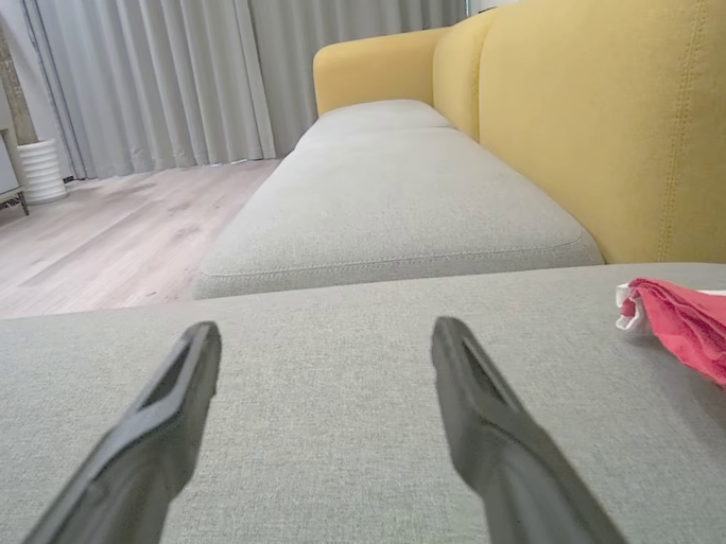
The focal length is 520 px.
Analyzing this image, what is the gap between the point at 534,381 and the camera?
0.328 meters

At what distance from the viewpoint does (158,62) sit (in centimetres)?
355.1

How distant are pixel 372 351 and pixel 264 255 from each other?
0.373 metres

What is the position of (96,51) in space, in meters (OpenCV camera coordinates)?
(-1.853, -1.537, 3.530)

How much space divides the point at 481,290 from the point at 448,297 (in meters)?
0.031

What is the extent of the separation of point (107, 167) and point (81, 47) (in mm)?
826

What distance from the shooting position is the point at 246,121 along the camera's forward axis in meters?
3.675

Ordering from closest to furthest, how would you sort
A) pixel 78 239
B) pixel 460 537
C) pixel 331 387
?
pixel 460 537
pixel 331 387
pixel 78 239

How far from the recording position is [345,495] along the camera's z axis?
0.250 m

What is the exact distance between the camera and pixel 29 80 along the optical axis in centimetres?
343.3

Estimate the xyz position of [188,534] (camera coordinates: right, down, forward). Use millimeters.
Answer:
(-82, 124, 233)

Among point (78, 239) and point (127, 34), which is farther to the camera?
point (127, 34)

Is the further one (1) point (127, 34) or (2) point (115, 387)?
(1) point (127, 34)

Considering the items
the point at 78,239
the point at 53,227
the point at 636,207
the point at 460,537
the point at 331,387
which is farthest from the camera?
the point at 53,227

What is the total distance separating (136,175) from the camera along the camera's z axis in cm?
370.1

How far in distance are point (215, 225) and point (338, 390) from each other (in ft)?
6.605

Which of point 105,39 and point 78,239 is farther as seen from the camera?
point 105,39

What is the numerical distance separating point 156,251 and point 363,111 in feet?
3.519

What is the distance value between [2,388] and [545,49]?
3.189 ft

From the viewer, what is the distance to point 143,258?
74.82 inches

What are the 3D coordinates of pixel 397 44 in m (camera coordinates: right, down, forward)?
(0.171, -1.167, 2.745)

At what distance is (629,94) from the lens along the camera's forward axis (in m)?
0.655

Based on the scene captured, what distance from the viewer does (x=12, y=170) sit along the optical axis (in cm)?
274.7
